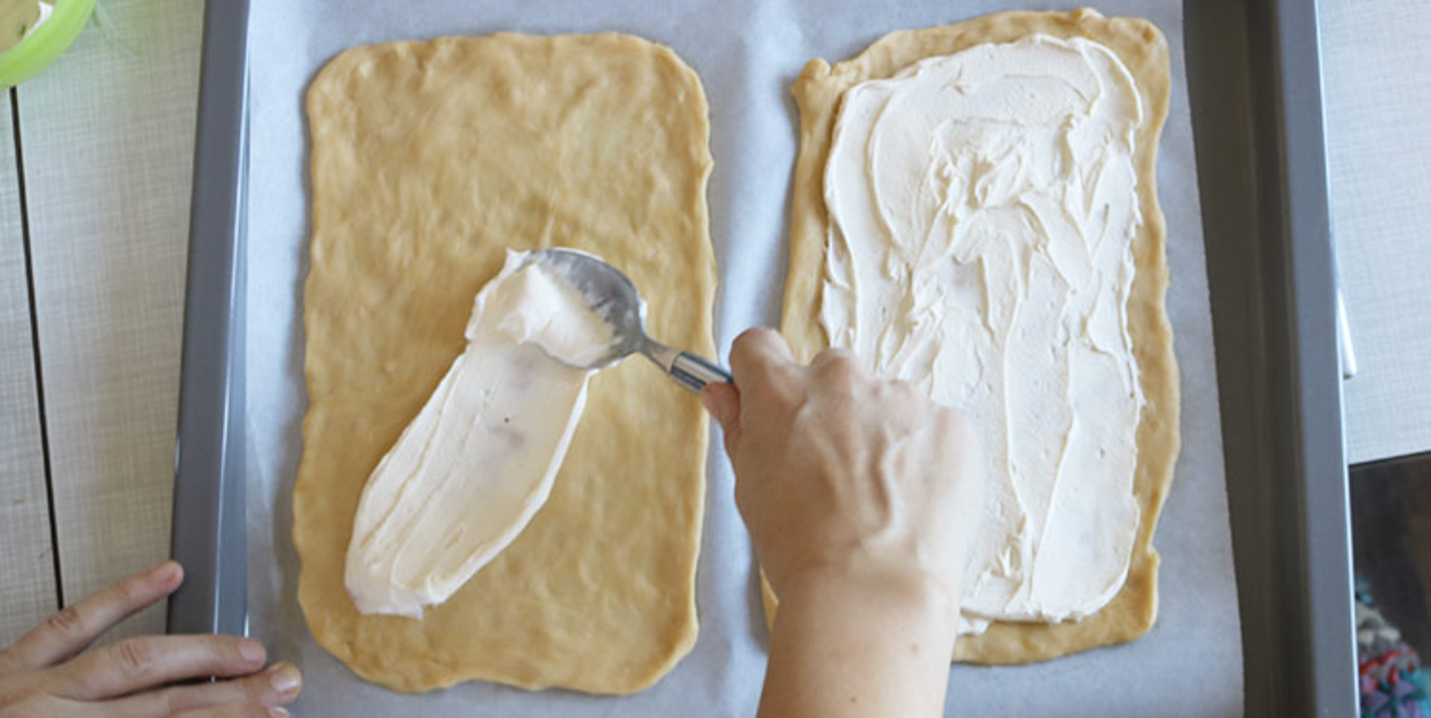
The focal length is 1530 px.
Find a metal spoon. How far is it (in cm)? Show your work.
Location: (624, 317)
Edge pixels: (540, 251), (703, 386)
Apparent size = √((703 - 540)² + (386 - 251)²) = 212 px
True size ≈ 7.6 cm
Distance from the camera = focal length × true size / apparent size = 1530 × 7.6 / 212 = 54.8 cm
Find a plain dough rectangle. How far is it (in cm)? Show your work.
Location: (409, 310)
Edge pixels: (495, 35), (523, 682)
Apparent size = √((523 - 495)² + (682 - 35)²) = 648 px
True size ≈ 23.8 cm
Distance from the camera = focal length × true size / apparent size = 1530 × 23.8 / 648 = 56.2 cm
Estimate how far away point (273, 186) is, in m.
0.57
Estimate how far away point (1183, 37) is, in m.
0.57
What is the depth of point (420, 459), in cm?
54.4
